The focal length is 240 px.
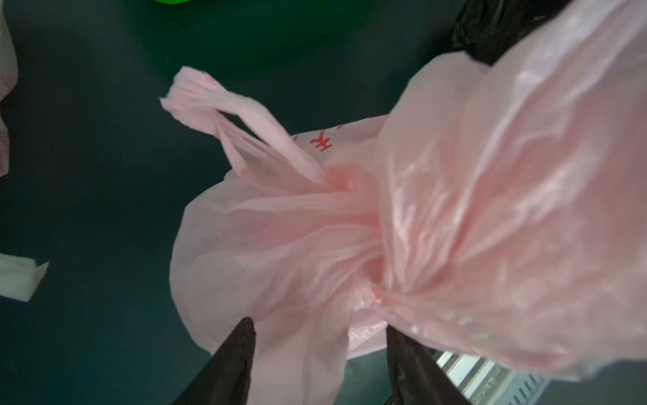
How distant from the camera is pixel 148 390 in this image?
0.22 meters

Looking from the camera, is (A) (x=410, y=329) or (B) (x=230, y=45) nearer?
(A) (x=410, y=329)

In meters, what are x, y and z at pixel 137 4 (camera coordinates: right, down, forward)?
(-0.201, -0.200, 0.256)

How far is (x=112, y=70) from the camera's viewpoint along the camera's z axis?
246 mm

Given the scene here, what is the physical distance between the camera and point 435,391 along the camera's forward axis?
0.06 m

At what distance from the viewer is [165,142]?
242mm

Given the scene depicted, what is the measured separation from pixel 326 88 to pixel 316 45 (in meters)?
0.05

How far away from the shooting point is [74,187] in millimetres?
232

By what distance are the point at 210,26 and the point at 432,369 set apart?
33.0 centimetres

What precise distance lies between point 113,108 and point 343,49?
0.25m

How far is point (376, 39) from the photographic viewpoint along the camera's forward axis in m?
0.27

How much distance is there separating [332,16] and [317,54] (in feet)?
0.16

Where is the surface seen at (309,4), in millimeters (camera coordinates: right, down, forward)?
(-16, -209, 268)

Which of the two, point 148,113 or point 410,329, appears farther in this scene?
point 148,113

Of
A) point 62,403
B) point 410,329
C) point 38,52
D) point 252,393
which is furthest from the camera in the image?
point 38,52

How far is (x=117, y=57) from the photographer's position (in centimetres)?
24.8

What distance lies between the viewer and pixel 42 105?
23.8 cm

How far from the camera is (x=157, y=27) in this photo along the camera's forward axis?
25.4 centimetres

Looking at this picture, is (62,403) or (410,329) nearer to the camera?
(410,329)

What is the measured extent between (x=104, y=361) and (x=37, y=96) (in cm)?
25.1

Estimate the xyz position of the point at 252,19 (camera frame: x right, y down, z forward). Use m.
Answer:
(-0.078, -0.188, 0.262)

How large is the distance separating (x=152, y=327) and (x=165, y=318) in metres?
0.01

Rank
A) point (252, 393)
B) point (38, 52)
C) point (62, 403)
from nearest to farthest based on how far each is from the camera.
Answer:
point (252, 393)
point (62, 403)
point (38, 52)
